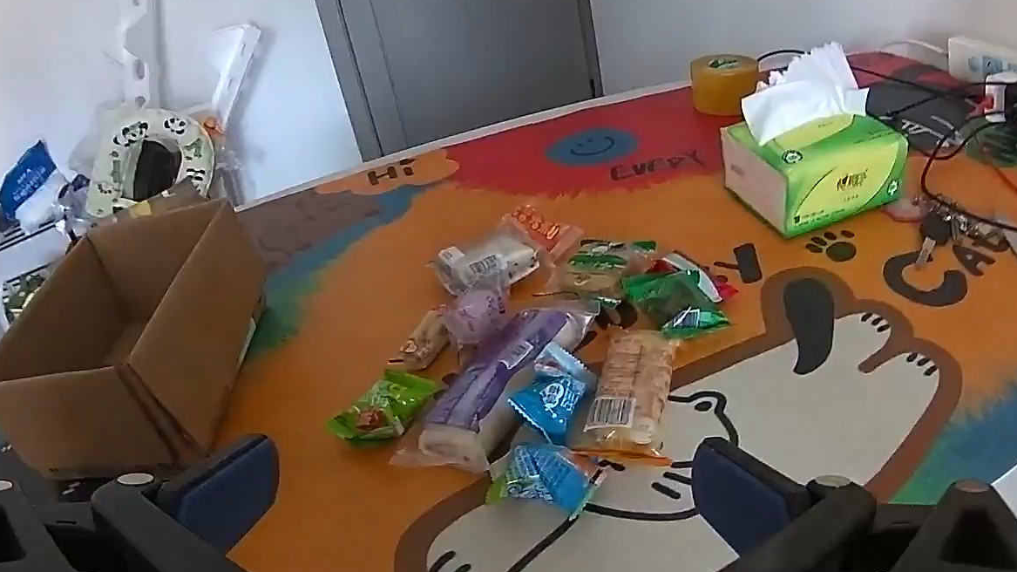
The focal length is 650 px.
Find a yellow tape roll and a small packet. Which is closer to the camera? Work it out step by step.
Yellow tape roll: pixel (722, 81), depth ≈ 65.3 cm
Small packet: pixel (387, 408), depth ≈ 37.1 cm
Compare the depths: 37.1 < 65.3
Closer: small packet
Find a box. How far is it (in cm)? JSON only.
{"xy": [116, 369], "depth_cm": 32.1}
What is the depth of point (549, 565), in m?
0.291
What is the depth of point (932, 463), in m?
0.275
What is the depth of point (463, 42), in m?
2.059
